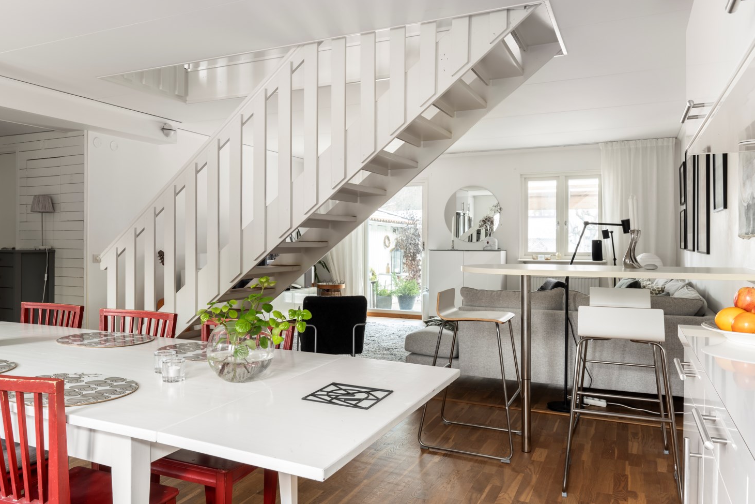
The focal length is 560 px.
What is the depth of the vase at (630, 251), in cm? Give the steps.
Edges: (631, 229), (632, 268)
Actual size ≈ 20.6 cm
Apparent size = √((632 - 631)² + (268 - 229)²) = 39 px
Distance from the camera = focal length · actual size / apparent size = 560 · 20.6 / 39 = 295.8 cm
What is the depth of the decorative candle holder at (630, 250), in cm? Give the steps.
Edges: (631, 229), (632, 268)
Actual size ≈ 20.6 cm
Apparent size = √((632 - 631)² + (268 - 229)²) = 39 px
Distance from the camera = focal length · actual size / apparent size = 560 · 20.6 / 39 = 295.8 cm
